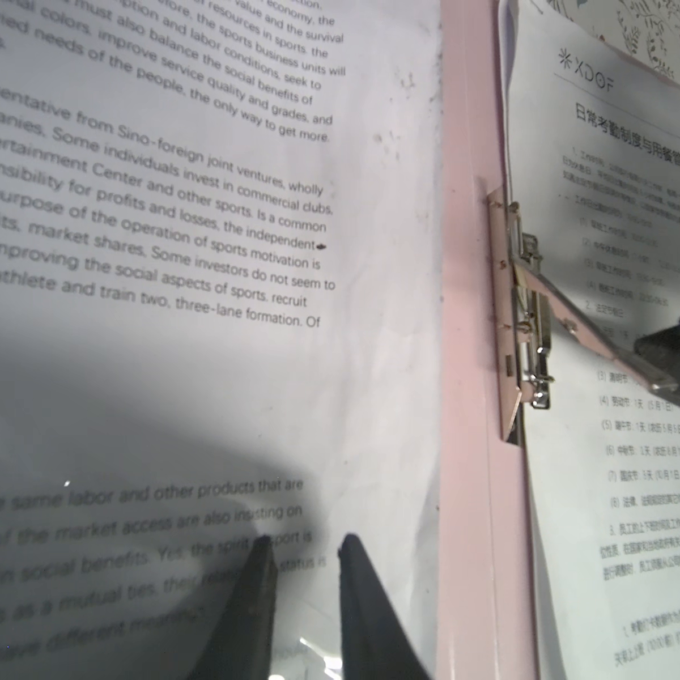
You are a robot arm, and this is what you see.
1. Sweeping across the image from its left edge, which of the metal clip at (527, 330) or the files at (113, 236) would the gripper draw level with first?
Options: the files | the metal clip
the files
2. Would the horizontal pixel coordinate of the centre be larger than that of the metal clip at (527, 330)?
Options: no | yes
no
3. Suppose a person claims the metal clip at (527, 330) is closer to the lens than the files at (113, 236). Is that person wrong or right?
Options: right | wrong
wrong
